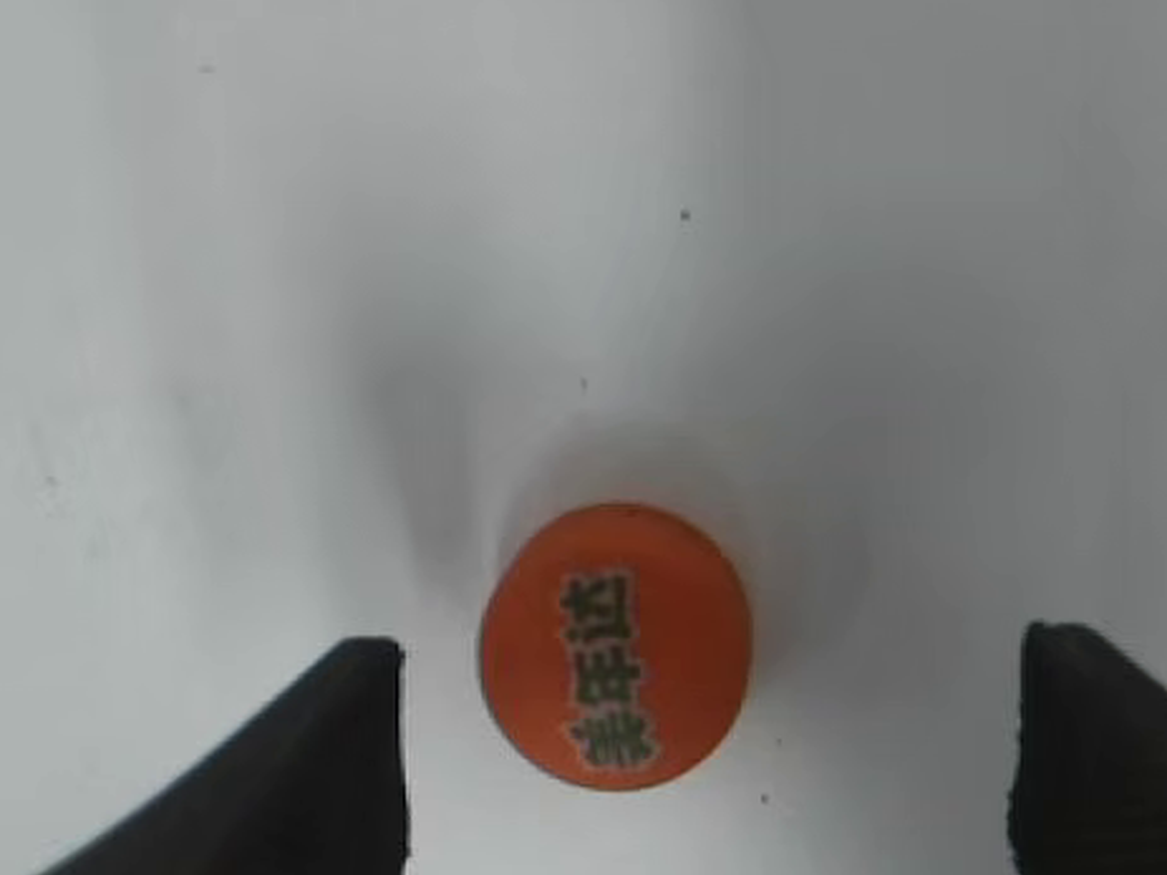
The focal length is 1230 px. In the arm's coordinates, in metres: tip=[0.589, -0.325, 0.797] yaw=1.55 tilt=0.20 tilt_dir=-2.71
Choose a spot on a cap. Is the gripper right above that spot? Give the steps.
Cap: pixel (616, 644)
Going straight down, the gripper lands at: (716, 720)
Error right in the picture ≈ -0.009 m
Error up in the picture ≈ 0.008 m
Picture right, in the arm's axes = (cos(yaw), sin(yaw)) = (cos(1.55), sin(1.55)) = (0.021, 1.000)
Picture up, in the arm's axes = (-sin(yaw), cos(yaw)) = (-1.000, 0.021)
Move = error right * picture right + error up * picture up = -0.009 * (0.021, 1.000) + 0.008 * (-1.000, 0.021) = (-0.008, -0.009) m
Target = tip + move = (0.589, -0.325) + (-0.008, -0.009) = (0.581, -0.334) m
Distance to move = sqrt((-0.008)^2 + (-0.009)^2) = 0.012 m
Lined up (within 0.02 m)? 0.012 < 0.02, so yes
